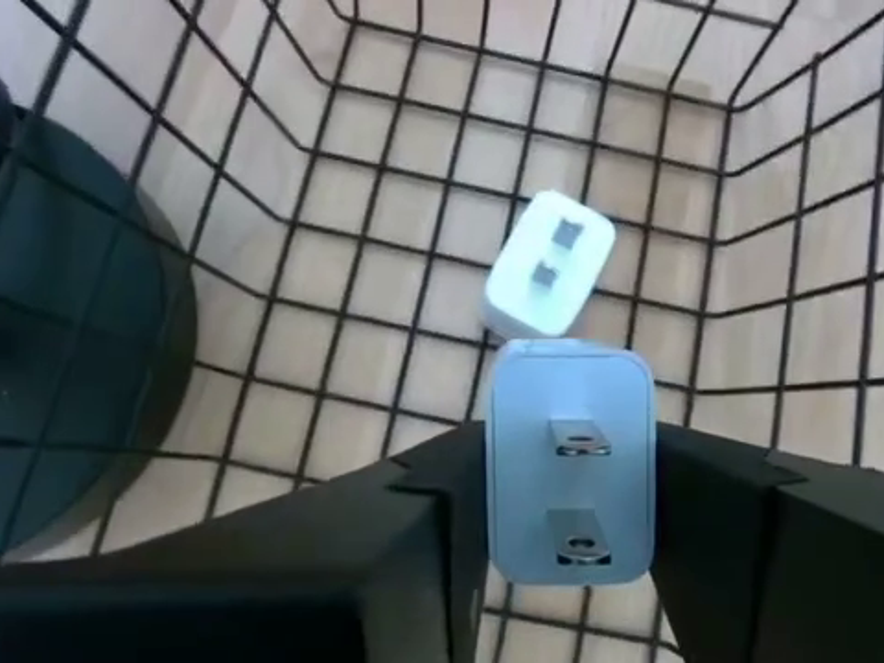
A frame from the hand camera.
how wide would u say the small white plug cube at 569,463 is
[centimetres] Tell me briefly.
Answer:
In reality, the small white plug cube at 569,463 is 2.4 centimetres wide.
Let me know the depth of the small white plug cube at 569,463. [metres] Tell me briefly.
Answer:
The small white plug cube at 569,463 has a depth from the camera of 0.087 metres.
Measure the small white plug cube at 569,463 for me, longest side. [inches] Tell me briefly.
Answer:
At full length, the small white plug cube at 569,463 measures close to 1.4 inches.
